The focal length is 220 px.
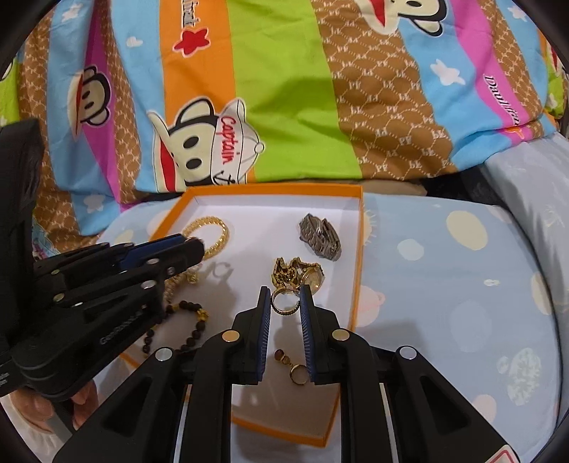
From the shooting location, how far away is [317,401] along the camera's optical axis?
0.367 ft

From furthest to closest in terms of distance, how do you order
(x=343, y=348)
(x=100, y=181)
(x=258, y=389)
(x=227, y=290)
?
(x=100, y=181) → (x=227, y=290) → (x=258, y=389) → (x=343, y=348)

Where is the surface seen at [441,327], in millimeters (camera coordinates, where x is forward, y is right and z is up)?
(120, 112, -63)

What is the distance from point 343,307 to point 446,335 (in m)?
0.083

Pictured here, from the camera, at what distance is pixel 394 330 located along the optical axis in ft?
0.429

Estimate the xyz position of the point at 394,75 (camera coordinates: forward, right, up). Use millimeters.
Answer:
(223, 156, 236)

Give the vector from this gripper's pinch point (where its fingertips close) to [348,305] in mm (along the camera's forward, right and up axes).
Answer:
(23, 44, -11)

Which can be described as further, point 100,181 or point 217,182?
point 100,181

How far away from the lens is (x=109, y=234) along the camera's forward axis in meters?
0.305

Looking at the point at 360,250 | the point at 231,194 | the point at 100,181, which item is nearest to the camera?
the point at 360,250

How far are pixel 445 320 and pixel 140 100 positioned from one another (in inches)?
20.14

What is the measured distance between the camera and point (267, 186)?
0.227 m

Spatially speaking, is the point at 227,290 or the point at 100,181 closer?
the point at 227,290

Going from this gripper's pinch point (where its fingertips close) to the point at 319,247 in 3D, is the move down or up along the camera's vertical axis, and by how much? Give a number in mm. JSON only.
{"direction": "up", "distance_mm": 30}

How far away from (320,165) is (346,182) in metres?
0.043

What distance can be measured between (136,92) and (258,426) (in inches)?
19.49

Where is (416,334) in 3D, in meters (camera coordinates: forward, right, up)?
(0.124, 0.091, -0.066)

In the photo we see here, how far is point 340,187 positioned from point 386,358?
16.3 centimetres

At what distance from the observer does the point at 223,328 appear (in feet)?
0.525

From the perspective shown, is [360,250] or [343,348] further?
[360,250]

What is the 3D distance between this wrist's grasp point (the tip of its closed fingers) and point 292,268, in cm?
4.6

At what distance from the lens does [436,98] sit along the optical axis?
0.717 feet

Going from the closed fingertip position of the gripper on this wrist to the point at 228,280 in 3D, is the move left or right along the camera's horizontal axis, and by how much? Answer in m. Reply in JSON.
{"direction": "left", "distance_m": 0.052}

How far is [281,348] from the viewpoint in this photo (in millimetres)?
142

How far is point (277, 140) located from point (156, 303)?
0.294 metres

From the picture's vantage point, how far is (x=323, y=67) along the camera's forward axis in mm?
240

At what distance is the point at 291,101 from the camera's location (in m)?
0.278
